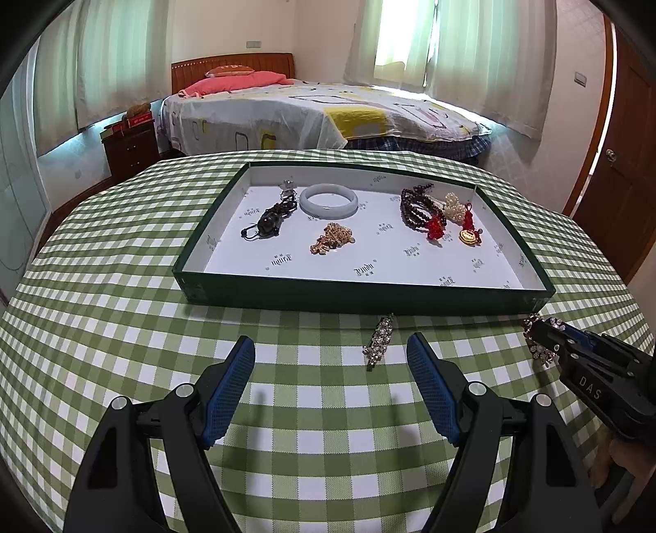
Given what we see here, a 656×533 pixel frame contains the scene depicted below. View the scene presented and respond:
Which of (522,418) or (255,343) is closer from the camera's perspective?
(522,418)

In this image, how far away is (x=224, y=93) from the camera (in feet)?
4.176

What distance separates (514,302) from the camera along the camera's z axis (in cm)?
17.6

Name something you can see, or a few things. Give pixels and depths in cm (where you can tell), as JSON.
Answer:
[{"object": "narrow rhinestone brooch", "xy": [379, 340], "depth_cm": 16.3}, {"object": "door", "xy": [623, 164]}, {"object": "gold chain", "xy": [332, 243]}, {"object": "pale jade bangle", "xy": [328, 200]}, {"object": "dark green tray", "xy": [361, 295], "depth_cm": 16.6}, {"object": "bed", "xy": [320, 115], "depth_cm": 50.2}]

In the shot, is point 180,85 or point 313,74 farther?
point 313,74

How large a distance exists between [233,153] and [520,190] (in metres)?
1.787

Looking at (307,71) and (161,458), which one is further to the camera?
(307,71)

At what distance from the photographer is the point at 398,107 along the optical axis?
84.9cm

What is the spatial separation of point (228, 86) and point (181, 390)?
2151mm

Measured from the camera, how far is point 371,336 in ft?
0.566

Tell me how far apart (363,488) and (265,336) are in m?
0.118

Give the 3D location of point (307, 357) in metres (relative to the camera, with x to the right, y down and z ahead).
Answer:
(-0.016, 0.054, 0.158)

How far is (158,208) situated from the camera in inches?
10.97

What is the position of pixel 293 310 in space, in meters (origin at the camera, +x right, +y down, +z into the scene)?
(-0.028, 0.026, 0.182)

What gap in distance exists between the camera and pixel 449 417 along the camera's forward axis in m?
0.064

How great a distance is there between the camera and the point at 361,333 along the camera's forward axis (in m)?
0.174

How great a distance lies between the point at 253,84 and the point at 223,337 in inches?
84.81

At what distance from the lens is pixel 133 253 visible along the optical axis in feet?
0.696
